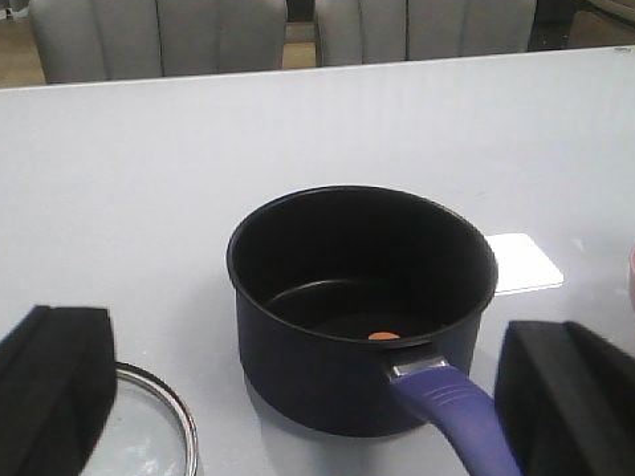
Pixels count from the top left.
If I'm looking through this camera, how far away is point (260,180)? It's 66.7cm away.
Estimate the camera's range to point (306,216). Approximately 48.2cm.
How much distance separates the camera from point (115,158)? Around 69.4cm.
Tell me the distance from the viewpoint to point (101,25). Maybe 126.8cm.
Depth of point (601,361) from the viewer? The depth is 9.1cm.
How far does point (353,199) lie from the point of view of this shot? Roughly 48.0cm.
